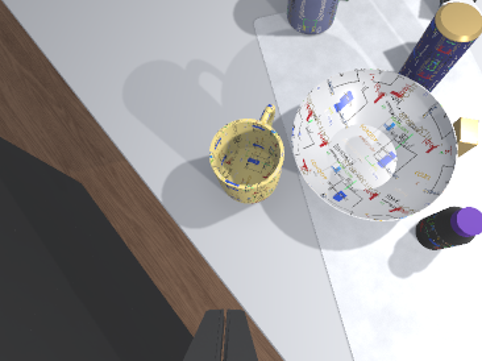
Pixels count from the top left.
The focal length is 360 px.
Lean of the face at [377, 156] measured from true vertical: 90°
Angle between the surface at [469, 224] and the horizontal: 1°
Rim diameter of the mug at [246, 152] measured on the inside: 7.7 centimetres
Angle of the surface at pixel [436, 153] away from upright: 41°
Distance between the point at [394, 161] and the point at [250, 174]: 19.3 centimetres
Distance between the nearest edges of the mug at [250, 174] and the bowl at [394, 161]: 1.2 centimetres
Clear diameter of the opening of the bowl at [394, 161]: 19.4 centimetres
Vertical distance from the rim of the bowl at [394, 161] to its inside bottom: 5.6 centimetres
